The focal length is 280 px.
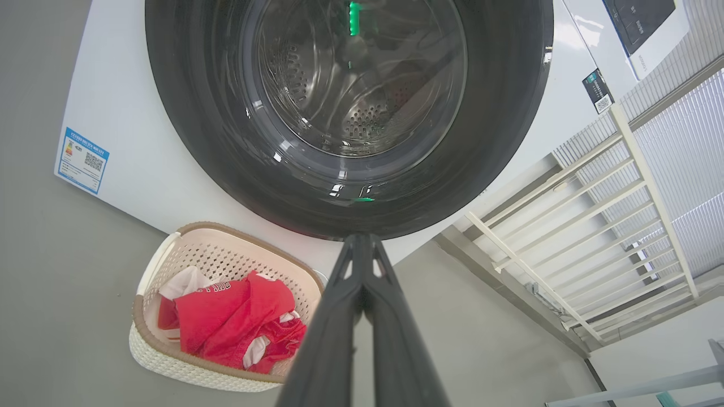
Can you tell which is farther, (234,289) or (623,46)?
(234,289)

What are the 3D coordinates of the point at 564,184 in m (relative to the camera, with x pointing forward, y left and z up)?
(1.417, -1.058, 0.167)

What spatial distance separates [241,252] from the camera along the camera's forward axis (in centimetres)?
53.4

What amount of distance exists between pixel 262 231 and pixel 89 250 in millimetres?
274

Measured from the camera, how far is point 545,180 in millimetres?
1446

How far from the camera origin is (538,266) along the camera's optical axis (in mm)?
1757

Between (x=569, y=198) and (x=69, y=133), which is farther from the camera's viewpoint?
(x=569, y=198)

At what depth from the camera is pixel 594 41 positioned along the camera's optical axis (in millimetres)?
324

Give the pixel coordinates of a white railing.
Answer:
(565, 225)

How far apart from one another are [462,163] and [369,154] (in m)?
0.156

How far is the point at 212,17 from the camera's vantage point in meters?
0.334

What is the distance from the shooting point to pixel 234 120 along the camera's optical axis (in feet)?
1.364

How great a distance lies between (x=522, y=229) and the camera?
63.99 inches

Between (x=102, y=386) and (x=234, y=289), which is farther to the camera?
(x=234, y=289)

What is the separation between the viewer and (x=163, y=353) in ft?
1.215

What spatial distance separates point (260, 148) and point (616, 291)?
2.363 metres

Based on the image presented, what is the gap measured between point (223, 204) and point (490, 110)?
48.3 cm

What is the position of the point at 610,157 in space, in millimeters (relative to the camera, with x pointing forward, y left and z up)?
(1286, -1199, 283)
